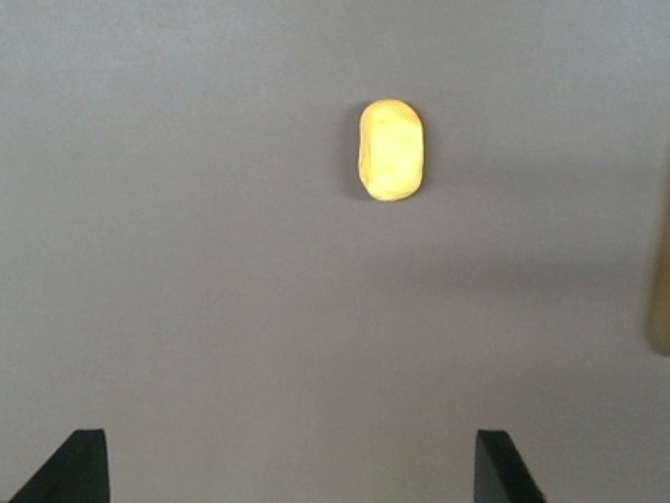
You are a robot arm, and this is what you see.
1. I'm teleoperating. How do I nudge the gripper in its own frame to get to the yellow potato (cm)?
right by 5.9cm, up by 12.5cm and forward by 39.5cm
